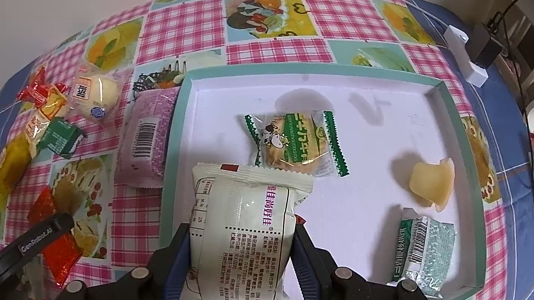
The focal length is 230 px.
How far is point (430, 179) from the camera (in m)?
0.144
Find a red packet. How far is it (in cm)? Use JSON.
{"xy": [64, 253], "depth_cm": 17.6}
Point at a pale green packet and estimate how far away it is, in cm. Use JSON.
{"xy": [426, 241], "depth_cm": 13.0}
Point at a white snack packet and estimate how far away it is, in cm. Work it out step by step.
Position in the image: (242, 215)
Edges: (190, 233), (290, 248)
Span in pixels = √((290 - 190)² + (248 - 233)²) = 101 px
Physical span ≈ 4.8 cm
Distance = focal length × physical span / span in pixels = 230 × 4.8 / 101 = 10.9 cm
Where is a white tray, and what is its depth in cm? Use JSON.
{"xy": [395, 119], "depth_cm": 19.6}
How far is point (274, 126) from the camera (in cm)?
18.3
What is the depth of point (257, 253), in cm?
10.3
